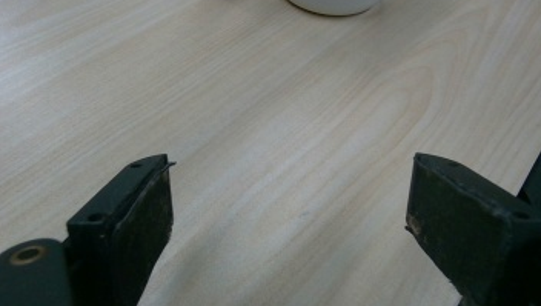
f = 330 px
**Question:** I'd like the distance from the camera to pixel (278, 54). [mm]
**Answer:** About 180 millimetres

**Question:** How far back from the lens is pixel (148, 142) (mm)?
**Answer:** About 144 millimetres

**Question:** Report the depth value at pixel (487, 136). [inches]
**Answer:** About 6.2 inches

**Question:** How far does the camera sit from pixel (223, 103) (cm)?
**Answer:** About 15.8 centimetres

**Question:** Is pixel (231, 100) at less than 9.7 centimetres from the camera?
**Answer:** Nope

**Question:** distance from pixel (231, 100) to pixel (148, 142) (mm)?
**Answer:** About 43 millimetres

